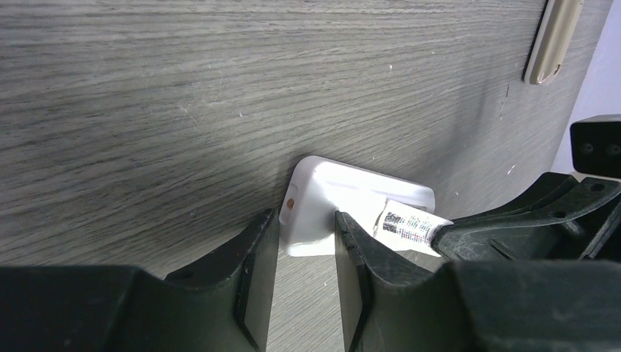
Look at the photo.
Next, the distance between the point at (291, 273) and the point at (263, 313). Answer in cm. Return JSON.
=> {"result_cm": 7.8}
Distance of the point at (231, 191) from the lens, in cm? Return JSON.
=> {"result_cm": 13.2}
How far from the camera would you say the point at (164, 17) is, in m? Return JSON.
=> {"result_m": 0.095}
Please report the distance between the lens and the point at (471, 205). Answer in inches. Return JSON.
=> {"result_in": 14.0}
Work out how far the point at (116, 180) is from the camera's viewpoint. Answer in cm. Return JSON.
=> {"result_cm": 10.1}
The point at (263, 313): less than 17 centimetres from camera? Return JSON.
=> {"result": true}
